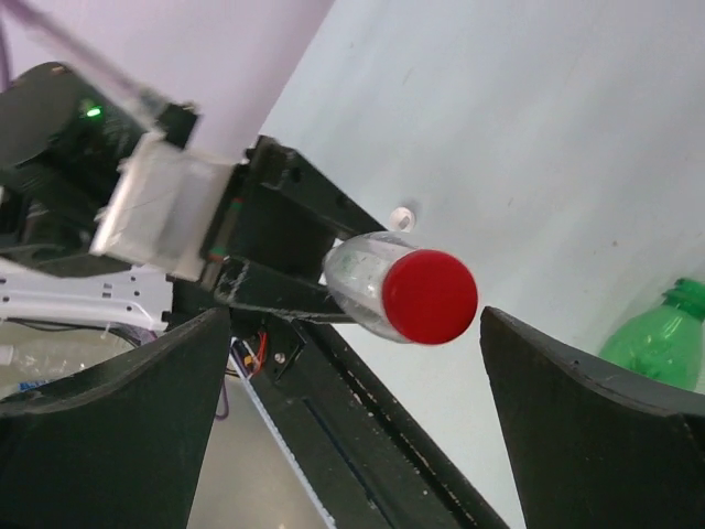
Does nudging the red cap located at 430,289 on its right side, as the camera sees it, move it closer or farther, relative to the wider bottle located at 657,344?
farther

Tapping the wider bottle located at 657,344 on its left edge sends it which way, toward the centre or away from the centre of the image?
away from the centre

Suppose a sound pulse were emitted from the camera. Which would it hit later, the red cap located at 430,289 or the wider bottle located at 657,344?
the wider bottle

